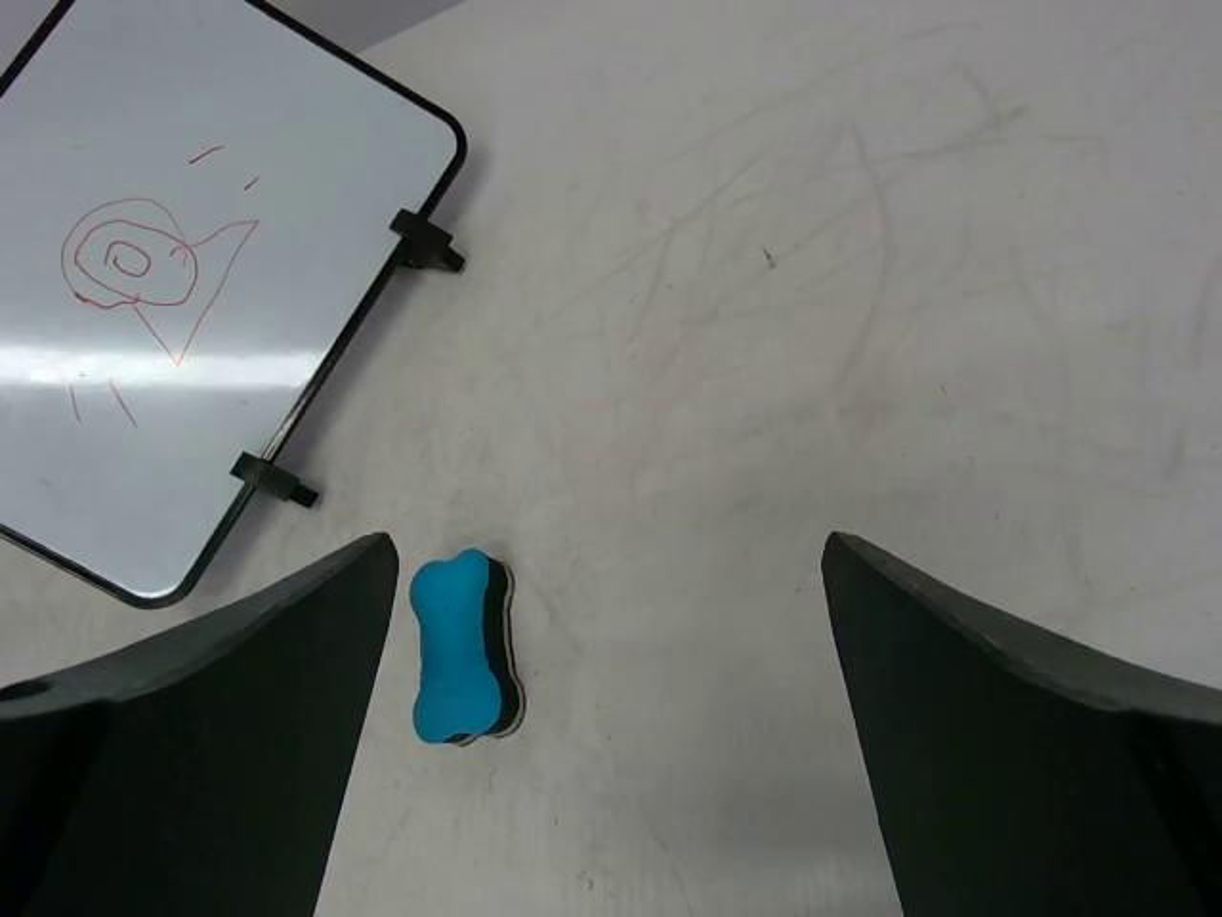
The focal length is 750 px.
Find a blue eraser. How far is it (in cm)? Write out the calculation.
Location: (468, 698)
Opposite edges: (462, 553), (470, 740)
Size in the image = sqrt((470 - 462)^2 + (740 - 553)^2) = 187 px
Real size ≈ 7.3 cm
Depth = focal length * real size / size in the image = 750 * 7.3 / 187 = 29.3 cm
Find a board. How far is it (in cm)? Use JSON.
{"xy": [210, 170], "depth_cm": 39.0}
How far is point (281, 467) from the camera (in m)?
0.405
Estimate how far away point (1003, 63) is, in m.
0.318
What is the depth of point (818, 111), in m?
0.350
